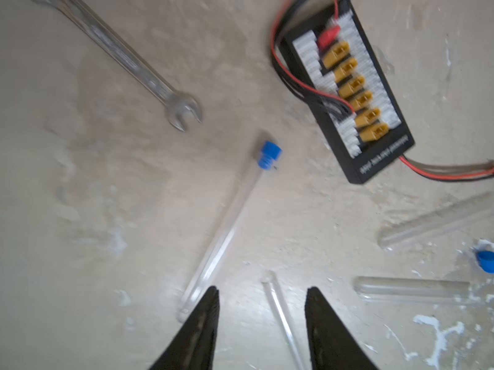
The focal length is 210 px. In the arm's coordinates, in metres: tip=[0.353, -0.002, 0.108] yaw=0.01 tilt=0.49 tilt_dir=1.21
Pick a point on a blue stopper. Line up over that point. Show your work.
Blue stopper: at (271, 150)
Going straight down, the gripper lands at: (243, 239)
Offset right in the image ≈ 0.024 m
Offset up in the image ≈ 0.075 m
Image right, in the arm's axes = (cos(yaw), sin(yaw)) = (cos(0.01), sin(0.01)) = (1.000, 0.010)
Image up, in the arm's axes = (-sin(yaw), cos(yaw)) = (-0.010, 1.000)
Move = offset right × image right + offset up × image up = 0.024 × (1.000, 0.010) + 0.075 × (-0.010, 1.000) = (0.023, 0.075) m
Target = tip + move = (0.353, -0.002) + (0.023, 0.075) = (0.376, 0.073) m
Distance to move = √(0.023² + 0.075²) = 0.078 m
Lined up already (within 0.02 m)? 0.078 ≥ 0.02, so no
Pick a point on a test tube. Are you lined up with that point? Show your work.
Test tube: at (203, 276)
Going straight down, the gripper lands at: (243, 239)
Offset right in the image ≈ -0.035 m
Offset up in the image ≈ -0.031 m
Image right, in the arm's axes = (cos(yaw), sin(yaw)) = (cos(0.01), sin(0.01)) = (1.000, 0.010)
Image up, in the arm's axes = (-sin(yaw), cos(yaw)) = (-0.010, 1.000)
Move = offset right × image right + offset up × image up = -0.035 × (1.000, 0.010) + (-0.031) × (-0.010, 1.000) = (-0.035, -0.031) m
Target = tip + move = (0.353, -0.002) + (-0.035, -0.031) = (0.318, -0.033) m
Distance to move = √((-0.035)² + (-0.031)²) = 0.047 m
Lined up (within 0.02 m)? 0.047 ≥ 0.02, so no
